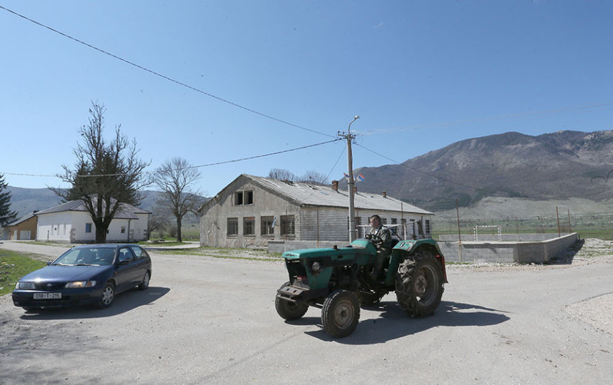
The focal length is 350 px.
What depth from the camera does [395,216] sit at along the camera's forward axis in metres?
36.7

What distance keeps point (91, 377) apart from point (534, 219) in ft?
130

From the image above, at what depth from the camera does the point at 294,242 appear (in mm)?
21828

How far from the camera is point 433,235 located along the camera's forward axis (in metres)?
42.8

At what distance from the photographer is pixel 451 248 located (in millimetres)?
16359

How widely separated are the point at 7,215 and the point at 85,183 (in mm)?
41791

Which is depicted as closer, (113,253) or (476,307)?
(476,307)

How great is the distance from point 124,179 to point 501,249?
30768mm

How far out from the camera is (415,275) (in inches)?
241

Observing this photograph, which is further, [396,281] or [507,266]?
[507,266]

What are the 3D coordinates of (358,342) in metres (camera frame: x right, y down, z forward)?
(0.75, 2.16, 5.01)

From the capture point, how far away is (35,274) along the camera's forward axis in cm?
726

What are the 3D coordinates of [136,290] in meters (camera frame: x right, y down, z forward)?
(-4.69, 2.70, 9.60)

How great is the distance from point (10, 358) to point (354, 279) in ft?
16.1

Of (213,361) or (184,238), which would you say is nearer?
(213,361)

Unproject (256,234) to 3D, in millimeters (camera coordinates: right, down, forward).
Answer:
(-4251, 3588, 29469)

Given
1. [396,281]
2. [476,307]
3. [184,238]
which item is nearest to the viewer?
[396,281]

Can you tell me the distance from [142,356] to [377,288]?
12.9 ft

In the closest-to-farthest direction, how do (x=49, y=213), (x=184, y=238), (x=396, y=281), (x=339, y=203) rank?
(x=396, y=281) → (x=339, y=203) → (x=49, y=213) → (x=184, y=238)

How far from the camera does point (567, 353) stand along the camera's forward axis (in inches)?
177

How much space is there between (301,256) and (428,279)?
116 inches

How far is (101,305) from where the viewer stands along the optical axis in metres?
7.27

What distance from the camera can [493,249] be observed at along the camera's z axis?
15312 millimetres
